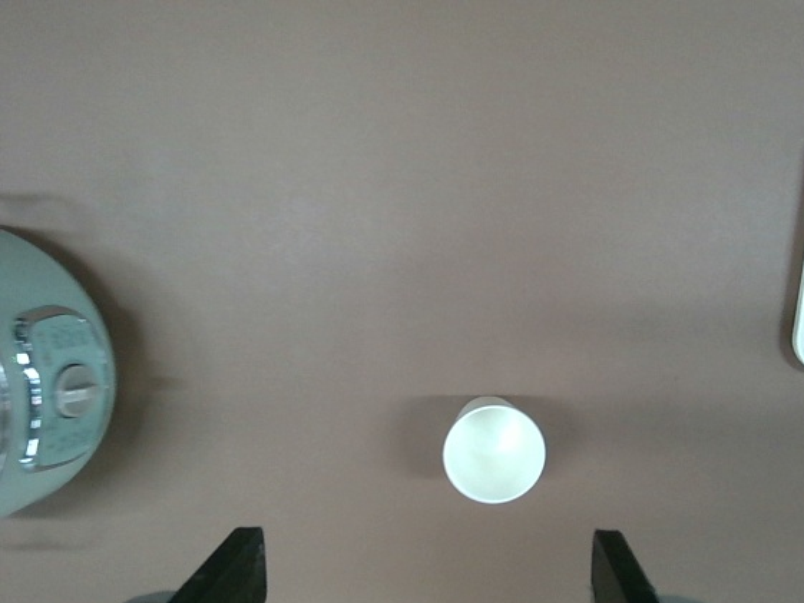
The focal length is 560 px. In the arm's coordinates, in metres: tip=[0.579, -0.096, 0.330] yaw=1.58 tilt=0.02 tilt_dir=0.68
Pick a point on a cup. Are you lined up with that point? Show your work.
Cup: pixel (502, 476)
Spot straight below the gripper: (447, 380)
Gap right in the picture ≈ 0.042 m
Gap up in the picture ≈ -0.062 m
Picture right, in the arm's axes = (cos(yaw), sin(yaw)) = (cos(1.58), sin(1.58)) = (-0.009, 1.000)
Picture up, in the arm's axes = (-sin(yaw), cos(yaw)) = (-1.000, -0.009)
Move = gap right × picture right + gap up × picture up = 0.042 × (-0.009, 1.000) + (-0.062) × (-1.000, -0.009) = (0.062, 0.043) m
Target = tip + move = (0.579, -0.096) + (0.062, 0.043) = (0.641, -0.053) m
Distance to move = √(0.062² + 0.043²) = 0.075 m
Lined up (within 0.02 m)? 0.075 ≥ 0.02, so no
